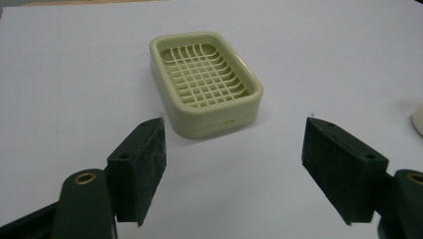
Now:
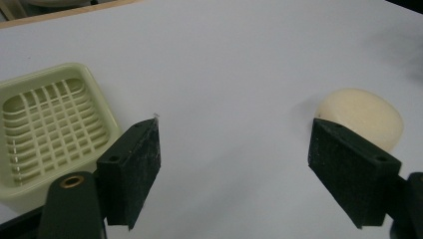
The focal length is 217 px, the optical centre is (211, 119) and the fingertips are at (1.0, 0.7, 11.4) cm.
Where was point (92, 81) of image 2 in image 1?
[229, 47]
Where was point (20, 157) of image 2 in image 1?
[180, 92]
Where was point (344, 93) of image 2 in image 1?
out of view
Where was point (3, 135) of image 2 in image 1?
[168, 74]
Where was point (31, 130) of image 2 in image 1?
[182, 76]
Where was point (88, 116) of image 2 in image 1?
[224, 73]
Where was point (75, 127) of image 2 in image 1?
[215, 80]
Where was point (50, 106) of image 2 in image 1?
[192, 61]
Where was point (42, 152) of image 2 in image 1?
[194, 92]
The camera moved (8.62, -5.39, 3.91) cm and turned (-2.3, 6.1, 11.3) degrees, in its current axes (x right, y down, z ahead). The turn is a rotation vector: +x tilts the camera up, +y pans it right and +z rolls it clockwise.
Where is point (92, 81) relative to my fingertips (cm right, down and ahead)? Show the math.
Match in image 1: (229, 47)
Lens distortion: small
Without the rotation = (229, 47) rotated by (2.3, -6.1, -11.3) degrees = (191, 37)
Parallax in x = 191 − 92 = 99 px
Pixels from centre = 191 − 211 = -20 px
Depth = (focal length × move right − pixels from centre × move ahead) / parallax = (217 × 8.62 − (-20) × 3.91) / 99 = (1870.54 − (-78.2)) / 99 = 1948.74 / 99 = 19.7 cm
Right of the camera = (x − centre x) × depth / focal length = (92 − 211) × 19.7 / 217 = -10.8 cm
Down from the camera = (y − centre y) × depth / focal length = (81 − 119) × 19.7 / 217 = -3.4 cm
From the fingertips = (right, down, depth) − fingertips = (-10.8, -3.4, 19.7) − (1.0, 0.7, 11.4) = (-11.8, -4.1, 8.3) cm
Between the fingers? no
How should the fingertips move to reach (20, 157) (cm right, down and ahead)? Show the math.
Match in image 1: (180, 92)
Lens distortion: small
Without the rotation = (180, 92) rotated by (2.3, -6.1, -11.3) degrees = (150, 92)
Parallax in x = 150 − 20 = 130 px
Pixels from centre = 150 − 211 = -61 px
Depth = (focal length × move right − pixels from centre × move ahead) / parallax = (217 × 8.62 − (-61) × 3.91) / 130 = (1870.54 − (-238.51)) / 130 = 2109.05 / 130 = 16.2 cm
Right of the camera ≈ -14.4 cm
Down from the camera ≈ 2.9 cm
From the fingertips = (right, down, depth) − fingertips = (-14.4, 2.9, 16.2) − (1.0, 0.7, 11.4) = (-15.4, 2.2, 4.8) cm
Between the fingers? no
